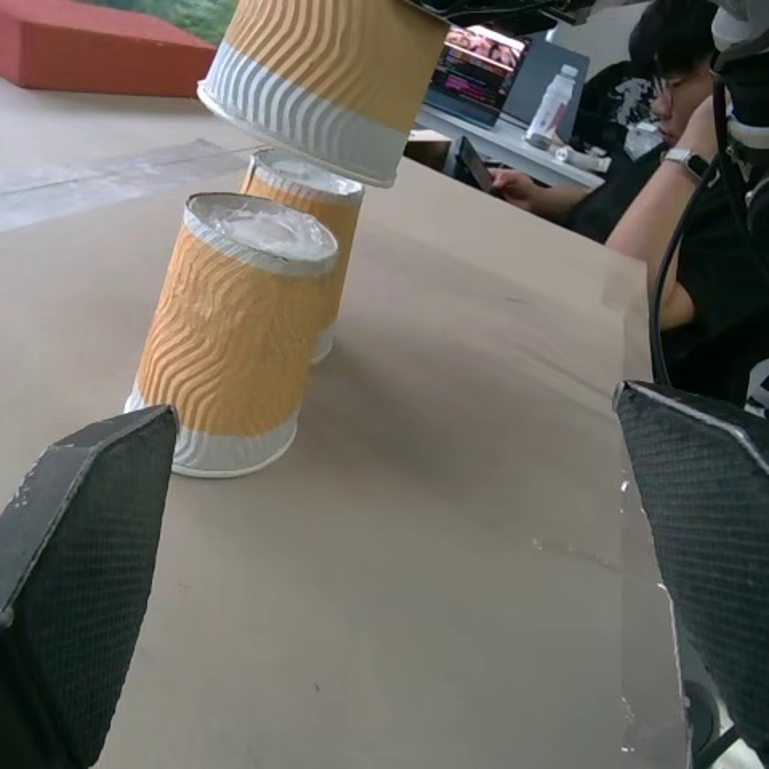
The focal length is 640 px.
Q: Measure the width of the paper cup located at [237, 316] from the image. Measure in centimeters. Number only.
A: 5.7
Q: How far into the scene is the paper cup located at [237, 316], counting from the camera? Measure in centimeters. Number only.
A: 20.8
Q: From the image, estimate how long the paper cup located at [237, 316] really is. Measure in centimeters. Number only.
A: 10.1
